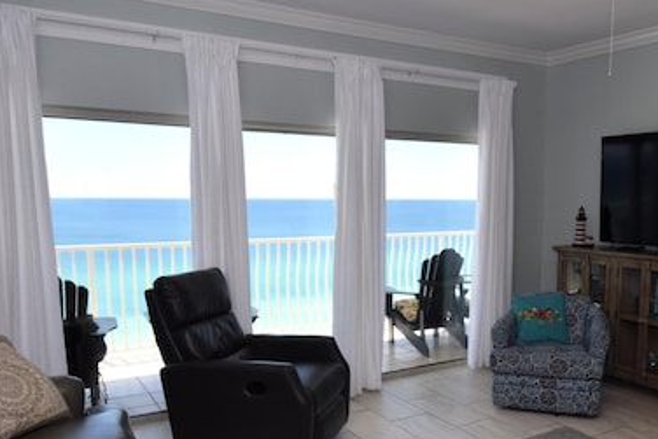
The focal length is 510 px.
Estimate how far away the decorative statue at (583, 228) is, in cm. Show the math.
Endpoints: (579, 206), (586, 244)
Real size: about 33.4 cm
Size in the image = sqrt((586 - 579)^2 + (244 - 206)^2) = 39 px
Distance from the camera = focal length * real size / size in the image = 510 * 33.4 / 39 = 436.8 cm
